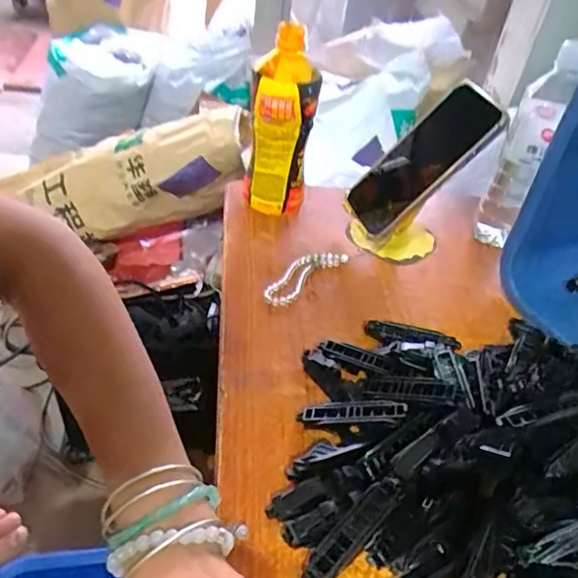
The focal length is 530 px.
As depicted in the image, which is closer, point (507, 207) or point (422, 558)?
point (422, 558)

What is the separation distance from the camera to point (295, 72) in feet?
1.753

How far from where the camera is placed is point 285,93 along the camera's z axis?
502 millimetres

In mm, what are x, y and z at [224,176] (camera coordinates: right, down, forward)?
(-99, -172, 812)

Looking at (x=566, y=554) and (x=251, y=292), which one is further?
(x=251, y=292)

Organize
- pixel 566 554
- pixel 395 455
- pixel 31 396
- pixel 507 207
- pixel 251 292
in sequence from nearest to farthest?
pixel 566 554, pixel 395 455, pixel 251 292, pixel 507 207, pixel 31 396

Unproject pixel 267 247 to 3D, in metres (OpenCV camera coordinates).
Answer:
(-0.022, -0.044, 0.553)

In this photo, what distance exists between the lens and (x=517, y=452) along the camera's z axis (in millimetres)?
333

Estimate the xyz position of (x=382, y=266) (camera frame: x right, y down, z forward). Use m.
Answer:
(0.097, -0.023, 0.553)

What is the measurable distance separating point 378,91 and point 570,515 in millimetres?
875

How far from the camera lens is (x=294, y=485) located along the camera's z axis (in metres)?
0.350

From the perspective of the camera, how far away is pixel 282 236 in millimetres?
573

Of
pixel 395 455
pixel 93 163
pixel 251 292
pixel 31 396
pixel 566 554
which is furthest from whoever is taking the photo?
pixel 31 396

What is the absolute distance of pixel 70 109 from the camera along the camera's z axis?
4.272 feet

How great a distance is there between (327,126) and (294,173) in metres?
0.522

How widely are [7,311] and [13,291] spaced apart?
103.6cm

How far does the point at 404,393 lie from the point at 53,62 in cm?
127.3

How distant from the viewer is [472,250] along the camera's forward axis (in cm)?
60.9

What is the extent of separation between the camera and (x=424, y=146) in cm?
80.5

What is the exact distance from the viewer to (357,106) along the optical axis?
1.024 meters

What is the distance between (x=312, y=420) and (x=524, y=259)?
11.53 inches

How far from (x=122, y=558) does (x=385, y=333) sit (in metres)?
0.271

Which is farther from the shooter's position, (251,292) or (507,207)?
(507,207)
